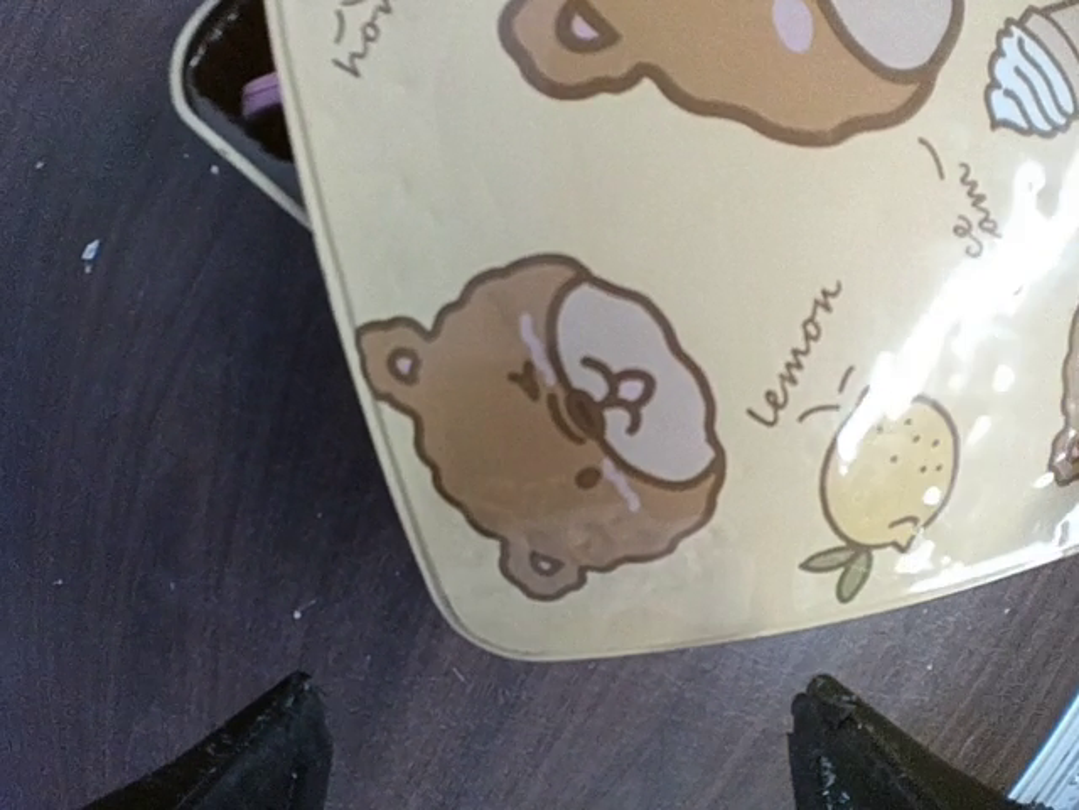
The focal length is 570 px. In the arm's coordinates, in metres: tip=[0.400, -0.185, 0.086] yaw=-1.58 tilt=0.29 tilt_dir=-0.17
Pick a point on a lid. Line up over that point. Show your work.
Lid: pixel (676, 223)
Where the gripper would land: (555, 665)
Gap right in the image ≈ 0.017 m
Gap up in the image ≈ 0.084 m
Image right, in the arm's axes = (cos(yaw), sin(yaw)) = (cos(-1.58), sin(-1.58)) = (-0.009, -1.000)
Image up, in the arm's axes = (-sin(yaw), cos(yaw)) = (1.000, -0.009)
Move = gap right × image right + gap up × image up = 0.017 × (-0.009, -1.000) + 0.084 × (1.000, -0.009) = (0.084, -0.018) m
Goal = tip + move = (0.400, -0.185) + (0.084, -0.018) = (0.484, -0.203) m
Distance to move = √(0.084² + (-0.018)²) = 0.086 m
Lined up before moving (within 0.02 m)? 0.086 ≥ 0.02, so no
